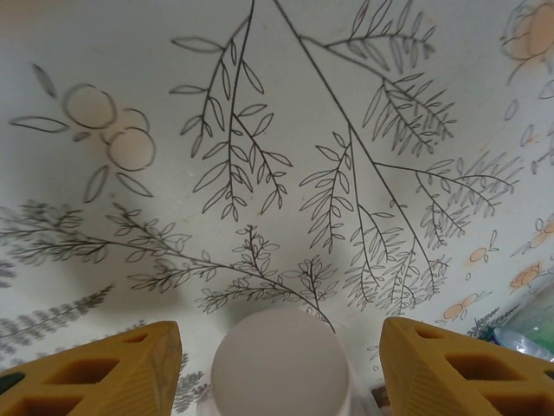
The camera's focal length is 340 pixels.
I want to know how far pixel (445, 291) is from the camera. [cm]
15.5

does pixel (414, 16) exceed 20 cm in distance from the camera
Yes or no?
No.

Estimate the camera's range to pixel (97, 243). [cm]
7.8

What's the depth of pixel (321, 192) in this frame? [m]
0.092

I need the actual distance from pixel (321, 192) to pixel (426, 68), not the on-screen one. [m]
0.039

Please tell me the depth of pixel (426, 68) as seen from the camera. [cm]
7.9

